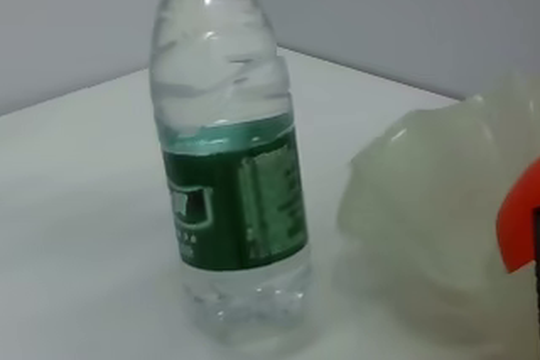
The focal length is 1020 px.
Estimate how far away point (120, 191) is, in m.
0.673
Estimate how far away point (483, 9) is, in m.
0.656
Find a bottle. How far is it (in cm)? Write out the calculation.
Pixel: (220, 75)
Opposite edges: (159, 138), (293, 120)
Size in the image = sqrt((293 - 159)^2 + (138 - 120)^2) = 135 px
Physical size ≈ 5.8 cm
Distance = focal length * physical size / size in the image = 1020 * 5.8 / 135 = 43.8 cm
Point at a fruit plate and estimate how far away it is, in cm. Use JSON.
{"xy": [429, 185], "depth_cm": 52.0}
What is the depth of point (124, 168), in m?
0.711
